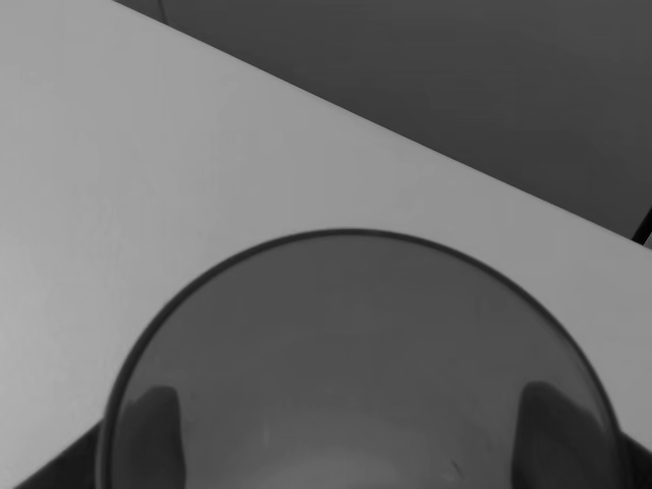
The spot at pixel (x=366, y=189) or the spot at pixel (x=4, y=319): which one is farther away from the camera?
the spot at pixel (x=366, y=189)
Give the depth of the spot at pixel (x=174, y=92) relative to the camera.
24.9 centimeters
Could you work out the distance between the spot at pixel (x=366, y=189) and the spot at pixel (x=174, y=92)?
8.8 centimeters
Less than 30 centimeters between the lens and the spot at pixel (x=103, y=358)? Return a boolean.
true
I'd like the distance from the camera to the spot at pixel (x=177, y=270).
21.0 centimeters
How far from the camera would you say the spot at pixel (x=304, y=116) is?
24.8 centimeters
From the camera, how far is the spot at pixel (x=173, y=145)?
23.6 centimeters
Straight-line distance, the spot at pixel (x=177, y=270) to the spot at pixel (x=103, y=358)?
3.6 centimeters
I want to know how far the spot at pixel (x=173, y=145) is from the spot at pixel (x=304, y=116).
5.3 centimeters
